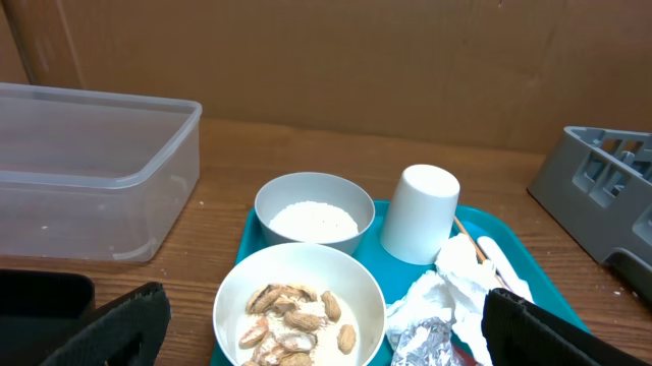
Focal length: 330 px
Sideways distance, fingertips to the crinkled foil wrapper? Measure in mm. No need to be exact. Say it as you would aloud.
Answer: Sixty-nine millimetres to the right
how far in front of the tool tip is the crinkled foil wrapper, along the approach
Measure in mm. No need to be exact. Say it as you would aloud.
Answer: Eighty-eight millimetres
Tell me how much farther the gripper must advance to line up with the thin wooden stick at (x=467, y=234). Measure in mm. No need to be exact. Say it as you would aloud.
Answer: Two hundred twenty-four millimetres
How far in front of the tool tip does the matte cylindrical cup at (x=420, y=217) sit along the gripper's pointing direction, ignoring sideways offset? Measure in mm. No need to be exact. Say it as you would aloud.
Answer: One hundred ninety-nine millimetres
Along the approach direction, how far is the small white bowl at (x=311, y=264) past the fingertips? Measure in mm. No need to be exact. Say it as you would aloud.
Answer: One hundred fifty-two millimetres
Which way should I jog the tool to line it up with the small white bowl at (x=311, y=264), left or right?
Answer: Left
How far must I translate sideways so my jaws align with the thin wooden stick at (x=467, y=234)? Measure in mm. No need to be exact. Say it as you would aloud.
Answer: One hundred fifty millimetres to the right
